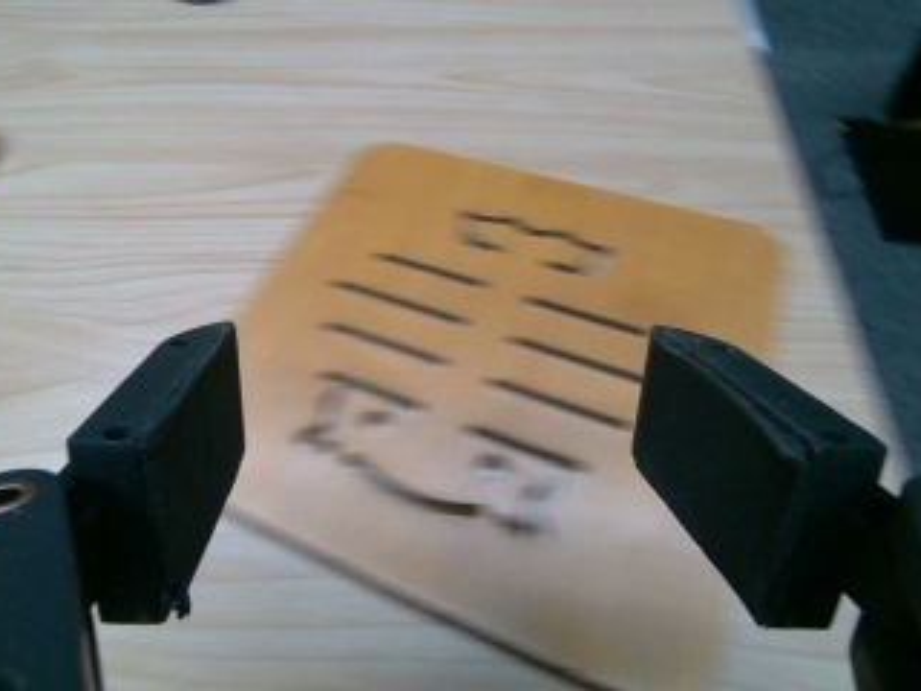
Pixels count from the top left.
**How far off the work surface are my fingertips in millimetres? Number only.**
50

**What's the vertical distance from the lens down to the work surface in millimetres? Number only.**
146

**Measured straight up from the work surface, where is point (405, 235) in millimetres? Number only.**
0

